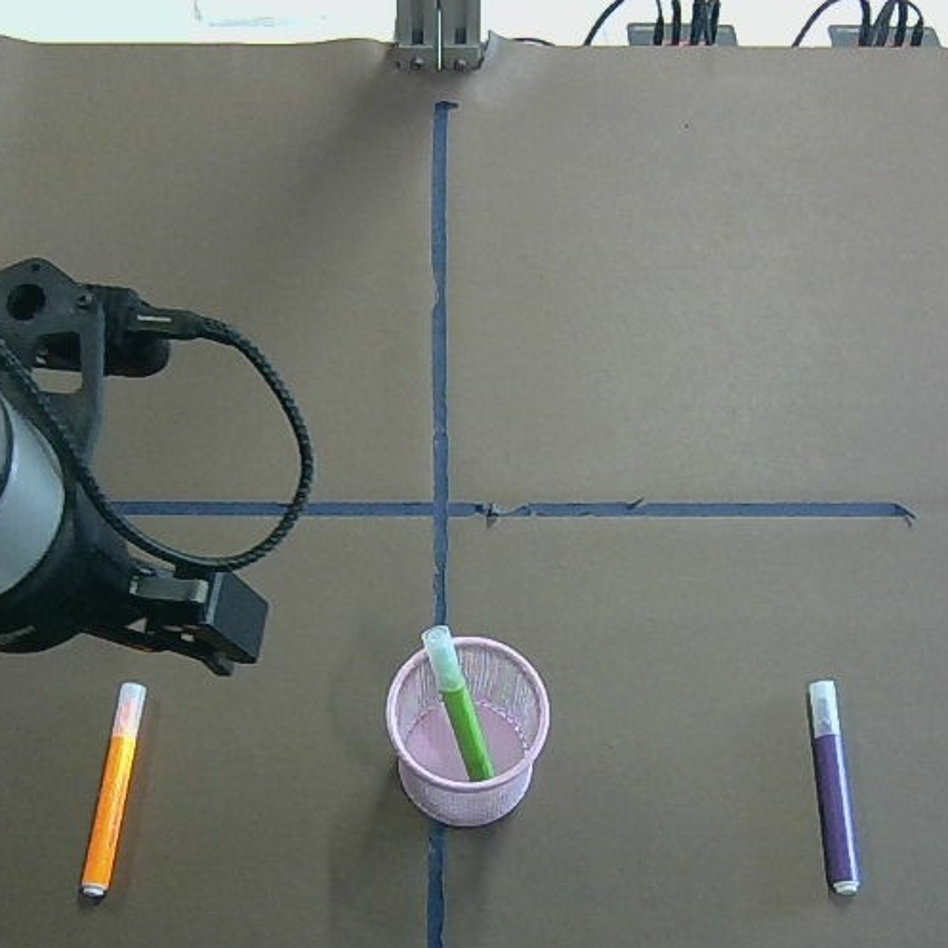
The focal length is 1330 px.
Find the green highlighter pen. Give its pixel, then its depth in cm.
(439, 647), 75.1 cm
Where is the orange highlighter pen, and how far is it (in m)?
(128, 710), 0.841 m
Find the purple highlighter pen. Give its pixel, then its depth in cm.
(836, 800), 81.8 cm
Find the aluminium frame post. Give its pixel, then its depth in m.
(437, 25), 0.992 m
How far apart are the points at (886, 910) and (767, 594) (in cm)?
21.5
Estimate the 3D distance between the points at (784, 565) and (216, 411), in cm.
40.3
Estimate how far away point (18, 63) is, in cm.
102.4
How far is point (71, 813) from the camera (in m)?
0.82
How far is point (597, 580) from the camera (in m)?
0.88
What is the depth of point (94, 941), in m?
0.79
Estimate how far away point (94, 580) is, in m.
0.49
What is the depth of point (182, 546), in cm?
89.0
